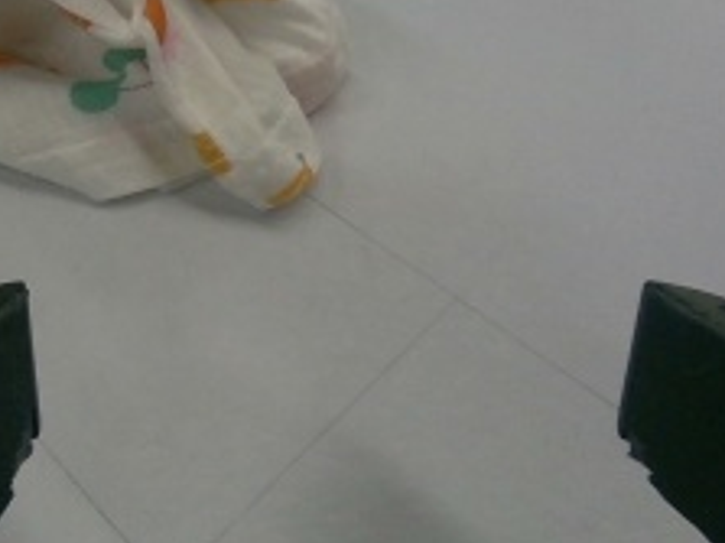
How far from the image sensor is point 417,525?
14.6 centimetres

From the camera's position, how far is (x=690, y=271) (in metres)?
0.187

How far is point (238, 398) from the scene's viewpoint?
0.159 m

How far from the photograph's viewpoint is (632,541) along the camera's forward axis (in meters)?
0.147

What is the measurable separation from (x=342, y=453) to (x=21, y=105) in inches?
4.86

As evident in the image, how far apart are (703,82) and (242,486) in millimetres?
182

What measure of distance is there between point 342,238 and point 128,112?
6.5 centimetres

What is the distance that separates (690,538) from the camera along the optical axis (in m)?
0.148

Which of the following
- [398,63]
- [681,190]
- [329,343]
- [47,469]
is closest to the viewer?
[47,469]

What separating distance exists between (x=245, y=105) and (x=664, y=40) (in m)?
0.143

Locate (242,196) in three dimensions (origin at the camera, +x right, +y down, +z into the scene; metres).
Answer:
(-0.031, -0.019, 0.180)

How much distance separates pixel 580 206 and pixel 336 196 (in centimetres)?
6.5

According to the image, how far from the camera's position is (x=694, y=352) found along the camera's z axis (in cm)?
8.0

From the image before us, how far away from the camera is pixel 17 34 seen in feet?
0.632

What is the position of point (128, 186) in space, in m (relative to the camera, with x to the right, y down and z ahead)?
(-0.064, -0.023, 0.186)

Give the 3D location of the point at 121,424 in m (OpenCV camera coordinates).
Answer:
(-0.054, 0.034, 0.153)

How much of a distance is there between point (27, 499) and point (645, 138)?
0.188 m

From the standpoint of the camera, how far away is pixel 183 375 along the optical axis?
0.161 metres

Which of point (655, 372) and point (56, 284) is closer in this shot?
point (655, 372)

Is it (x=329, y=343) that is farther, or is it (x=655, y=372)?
(x=329, y=343)

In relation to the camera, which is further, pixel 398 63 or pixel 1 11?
pixel 398 63

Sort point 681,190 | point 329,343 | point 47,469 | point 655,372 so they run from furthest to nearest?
1. point 681,190
2. point 329,343
3. point 47,469
4. point 655,372

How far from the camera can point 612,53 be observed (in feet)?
0.769
